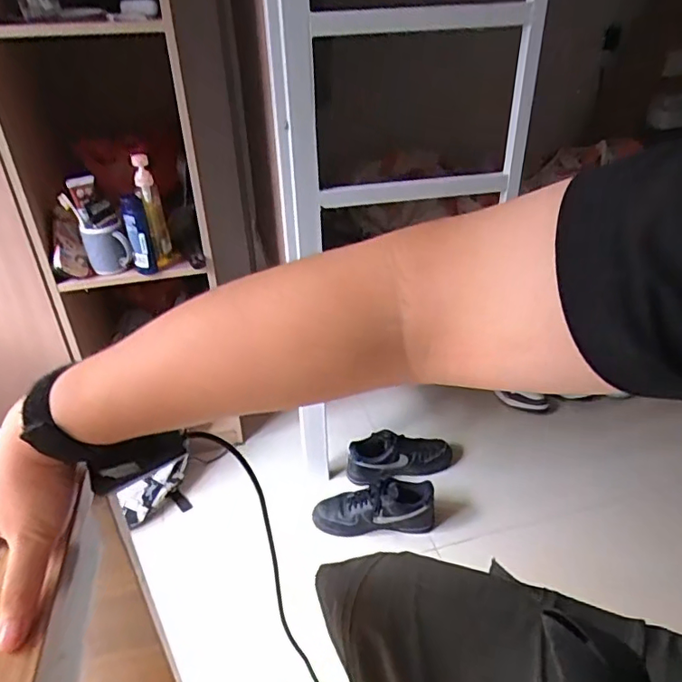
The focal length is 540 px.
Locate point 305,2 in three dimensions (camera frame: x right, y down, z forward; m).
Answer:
(-0.053, -0.498, 0.799)

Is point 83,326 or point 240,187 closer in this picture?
point 83,326

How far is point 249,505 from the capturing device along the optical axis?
1.436 meters

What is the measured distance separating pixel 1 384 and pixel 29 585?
42.25 inches

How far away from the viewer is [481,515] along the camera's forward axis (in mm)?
1318

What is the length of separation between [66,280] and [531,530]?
1191 millimetres

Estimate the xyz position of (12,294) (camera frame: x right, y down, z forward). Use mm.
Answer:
(-714, -101, 1180)

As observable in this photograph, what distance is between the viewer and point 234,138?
1.797m

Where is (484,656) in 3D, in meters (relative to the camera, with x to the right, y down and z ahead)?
(0.129, 0.285, 0.490)

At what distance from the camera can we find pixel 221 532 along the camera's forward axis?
1414 mm

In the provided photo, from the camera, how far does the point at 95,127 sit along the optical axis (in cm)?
123.1

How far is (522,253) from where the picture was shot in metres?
0.238

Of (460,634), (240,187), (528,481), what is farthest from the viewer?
(240,187)

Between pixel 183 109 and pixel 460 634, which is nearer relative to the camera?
pixel 460 634

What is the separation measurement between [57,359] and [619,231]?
1.304 metres

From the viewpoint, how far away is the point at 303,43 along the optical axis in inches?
33.23

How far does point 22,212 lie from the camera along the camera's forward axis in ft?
3.639

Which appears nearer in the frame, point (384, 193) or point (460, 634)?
point (460, 634)

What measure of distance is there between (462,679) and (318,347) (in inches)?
14.77

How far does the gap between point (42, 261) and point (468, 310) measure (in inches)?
45.37

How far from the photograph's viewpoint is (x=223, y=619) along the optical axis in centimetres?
131.4

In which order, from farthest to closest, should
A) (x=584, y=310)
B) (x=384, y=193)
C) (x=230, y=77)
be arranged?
(x=230, y=77) > (x=384, y=193) > (x=584, y=310)

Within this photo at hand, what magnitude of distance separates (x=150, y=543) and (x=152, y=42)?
1098 mm
